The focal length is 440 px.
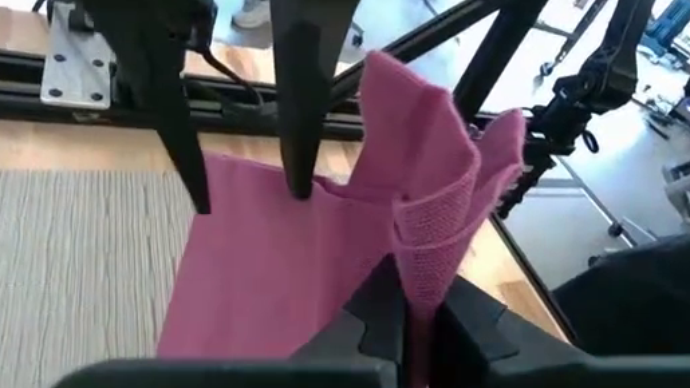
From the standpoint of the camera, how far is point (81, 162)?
1.228 ft

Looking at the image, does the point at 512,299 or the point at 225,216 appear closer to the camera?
the point at 225,216

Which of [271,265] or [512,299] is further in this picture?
[512,299]

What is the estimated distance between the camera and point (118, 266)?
321 mm

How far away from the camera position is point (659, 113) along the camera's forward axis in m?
3.126

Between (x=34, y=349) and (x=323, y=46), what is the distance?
0.266 metres

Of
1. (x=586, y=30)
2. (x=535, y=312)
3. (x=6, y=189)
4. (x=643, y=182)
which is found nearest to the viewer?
(x=6, y=189)

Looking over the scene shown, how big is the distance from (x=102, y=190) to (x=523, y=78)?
9.406ft

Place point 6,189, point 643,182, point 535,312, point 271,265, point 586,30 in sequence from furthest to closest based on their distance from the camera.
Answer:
point 586,30
point 643,182
point 535,312
point 6,189
point 271,265

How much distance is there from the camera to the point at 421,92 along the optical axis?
3.86 inches

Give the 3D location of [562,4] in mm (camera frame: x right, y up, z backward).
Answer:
(1493, 1305, -2885)

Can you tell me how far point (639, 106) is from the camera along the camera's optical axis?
326.9 cm

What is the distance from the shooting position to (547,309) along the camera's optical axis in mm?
432

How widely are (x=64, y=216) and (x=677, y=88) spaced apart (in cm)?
423.1

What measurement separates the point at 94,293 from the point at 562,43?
10.583ft

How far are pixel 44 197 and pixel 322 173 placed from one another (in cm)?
23.6

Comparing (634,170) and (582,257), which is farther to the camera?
(634,170)

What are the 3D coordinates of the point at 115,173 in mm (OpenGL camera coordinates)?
(-192, 17, -378)

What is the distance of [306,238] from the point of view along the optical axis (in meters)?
0.135

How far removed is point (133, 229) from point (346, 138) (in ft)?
0.826

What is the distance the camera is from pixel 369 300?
76 millimetres

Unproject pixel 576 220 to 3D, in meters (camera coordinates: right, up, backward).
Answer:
(1.036, -0.116, -1.860)

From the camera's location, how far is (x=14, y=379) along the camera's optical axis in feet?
0.836
